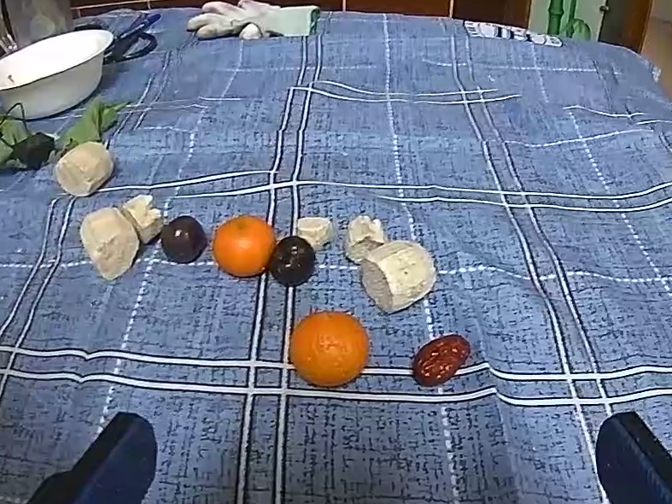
### Is the orange near <330, 347> too wide for a parallel gripper with a 1.7 centimetres stroke? Yes or no?
Yes

### Would a robot that picked up the white bowl near <69, 81> and carried it to the orange near <330, 347> need to move it farther from the camera or closer to the camera?
Closer

### In the picture, would the dark brown fruit near <292, 258> be moved right or left to get to the white bowl near <69, 81>?
Left

### Across the image, toward the orange near <330, 347>, which way does the white bowl near <69, 81> need to go? Left or right?
Right

